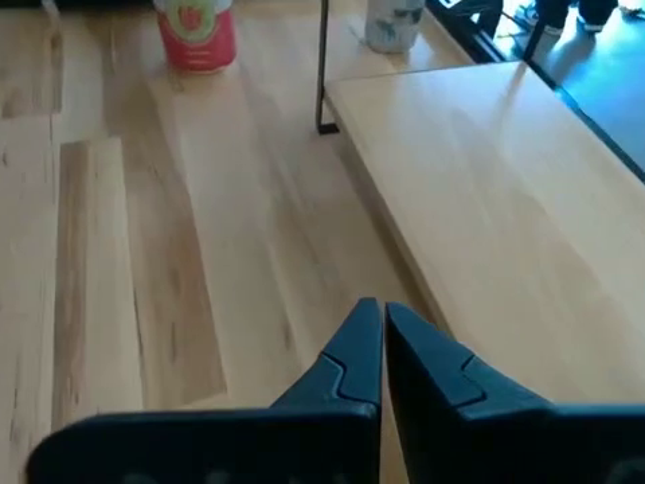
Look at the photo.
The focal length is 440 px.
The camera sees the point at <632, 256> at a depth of 26.3 cm.
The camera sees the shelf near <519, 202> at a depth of 28.6 cm.
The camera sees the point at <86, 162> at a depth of 34.5 cm.
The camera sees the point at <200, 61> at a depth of 41.1 cm.
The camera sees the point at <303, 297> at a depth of 28.5 cm.
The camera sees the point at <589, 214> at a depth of 28.3 cm.
